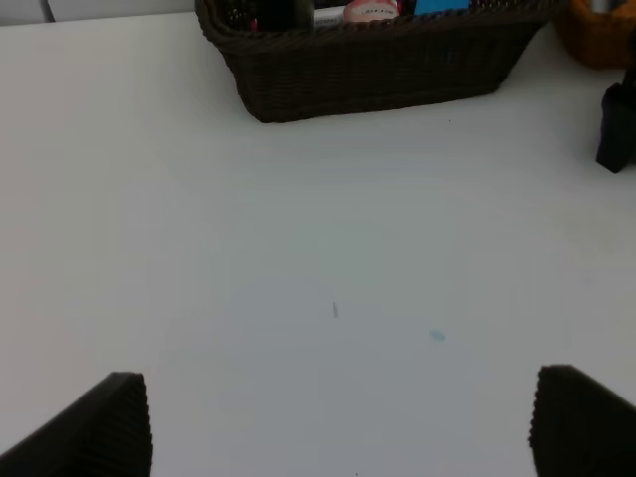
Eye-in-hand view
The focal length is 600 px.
How far across, left or right, is the dark basket at 378,71 from the jaws? Tell me briefly. Estimate: 4.3 cm right.
how far do I still have to push forward to be even with the dark basket at 378,71
Tell me briefly. 39.9 cm forward.
